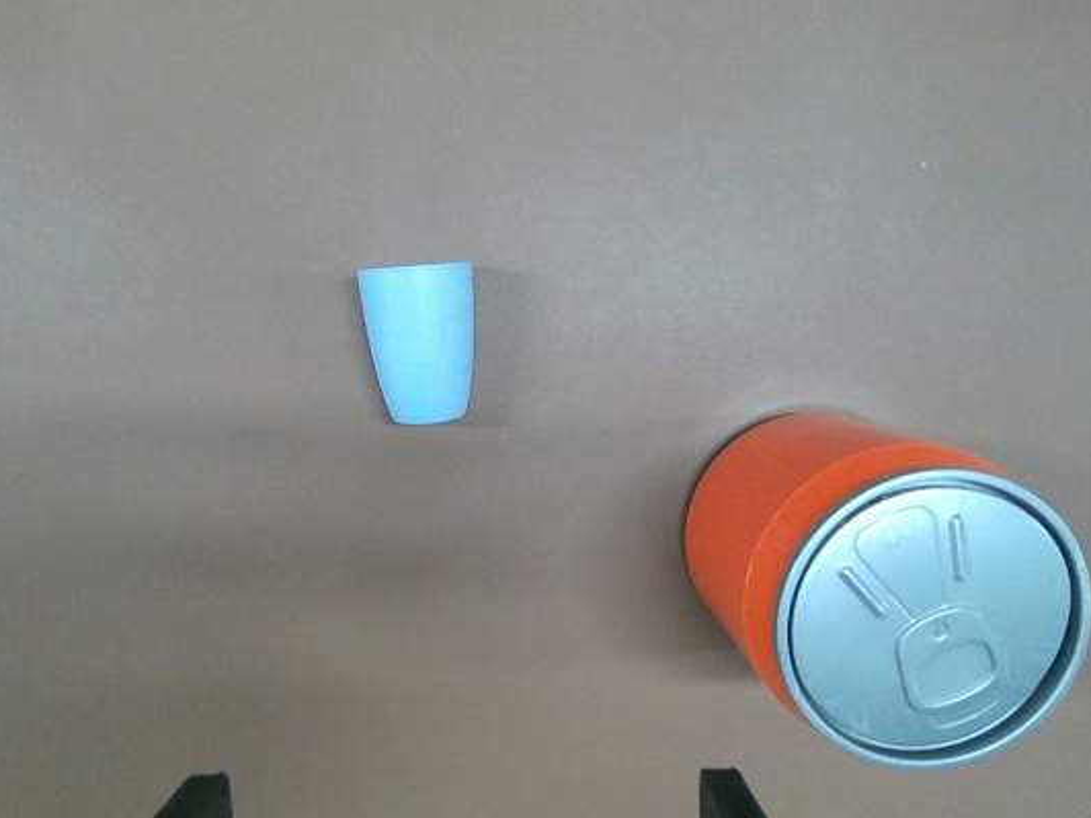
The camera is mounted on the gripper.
Which direction should the light-blue cup be nudged, left or right, to bring it sideways toward the grey pull-tab lid in the picture?
right

If you packed items into a bag while scanning the picture left to right, would the light-blue cup go in after the grey pull-tab lid?
no

